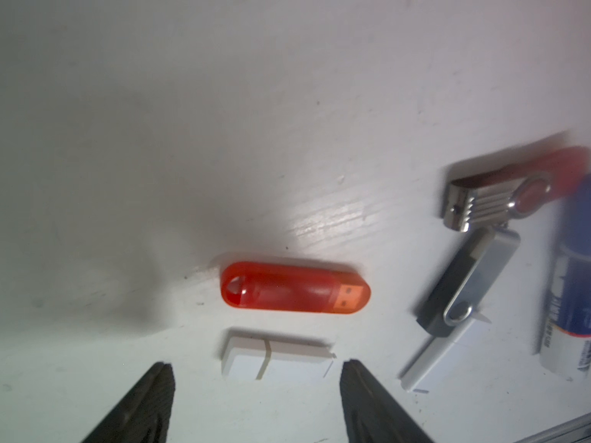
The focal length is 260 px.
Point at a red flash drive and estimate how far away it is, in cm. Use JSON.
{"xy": [294, 287], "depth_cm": 10.2}
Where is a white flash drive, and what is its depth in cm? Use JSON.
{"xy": [273, 360], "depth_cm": 12.0}
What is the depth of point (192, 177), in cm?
8.4
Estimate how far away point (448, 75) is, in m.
0.082
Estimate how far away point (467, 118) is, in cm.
8.9
